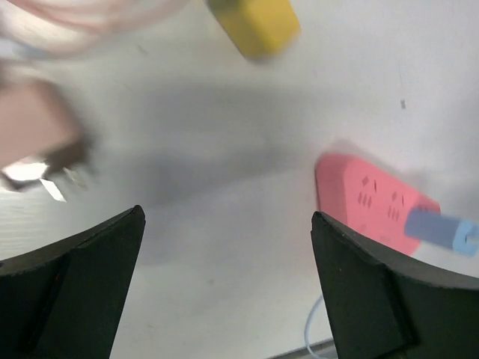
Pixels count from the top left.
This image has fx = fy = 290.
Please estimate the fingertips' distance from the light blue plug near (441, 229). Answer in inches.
The Euclidean distance from the gripper fingertips to the light blue plug near (441, 229) is 7.8 inches.
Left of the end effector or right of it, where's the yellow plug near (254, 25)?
The yellow plug near (254, 25) is positioned to the gripper's right.
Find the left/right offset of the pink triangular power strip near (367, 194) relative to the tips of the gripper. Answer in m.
The lateral move that lines the hand up with the pink triangular power strip near (367, 194) is 0.109 metres to the right.
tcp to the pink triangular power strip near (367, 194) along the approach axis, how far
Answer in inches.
The approach depth from the fingertips to the pink triangular power strip near (367, 194) is about 2.4 inches.
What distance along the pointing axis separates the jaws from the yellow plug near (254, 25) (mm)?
Ignoring sideways offset, the yellow plug near (254, 25) is ahead of the fingertips along the gripper's axis by 80 millimetres.
